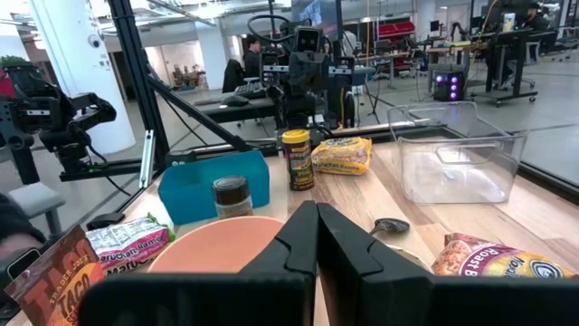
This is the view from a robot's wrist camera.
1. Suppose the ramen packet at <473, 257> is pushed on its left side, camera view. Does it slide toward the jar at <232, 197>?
No.
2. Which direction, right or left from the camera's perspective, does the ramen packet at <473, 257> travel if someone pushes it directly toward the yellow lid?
Left.
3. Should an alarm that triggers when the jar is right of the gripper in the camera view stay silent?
Yes.
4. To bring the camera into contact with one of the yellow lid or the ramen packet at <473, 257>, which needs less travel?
The ramen packet.
